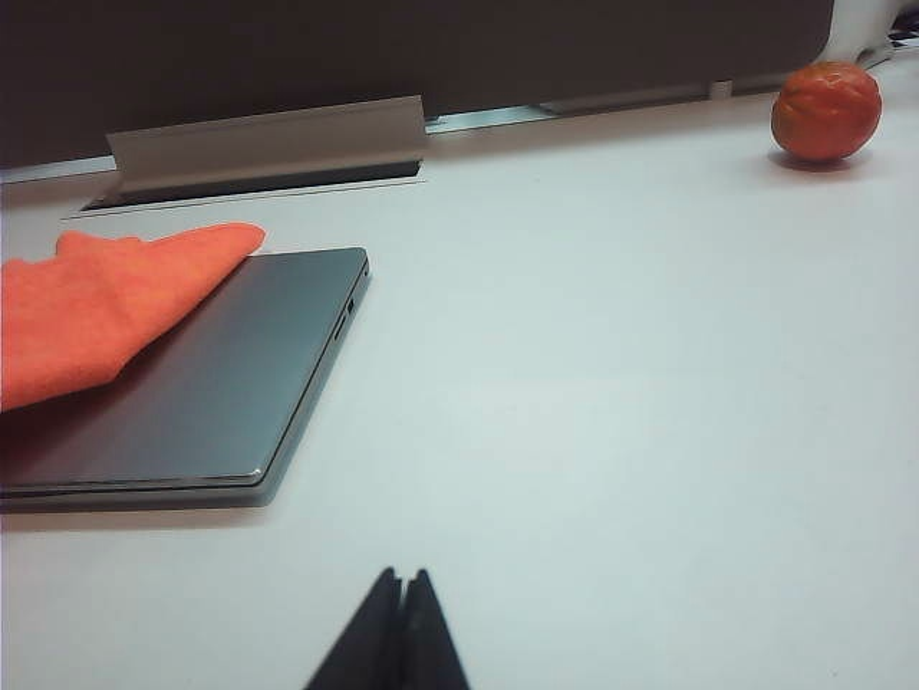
1. How far ahead along the tool axis is the rag at (x=101, y=302) from the TCP? A rough figure will do.
The rag at (x=101, y=302): 280 mm.
2. I need the approach-axis distance from the fingertips to the laptop at (x=217, y=374). A rough figure will do.
Approx. 238 mm.
3. Find the left/right offset of the laptop at (x=217, y=374) relative to the tips of the gripper. A rough figure will do.
136 mm to the left.
4. What left-right shift would put the TCP in line with the rag at (x=101, y=302)? A rough figure will do.
216 mm to the left or so.
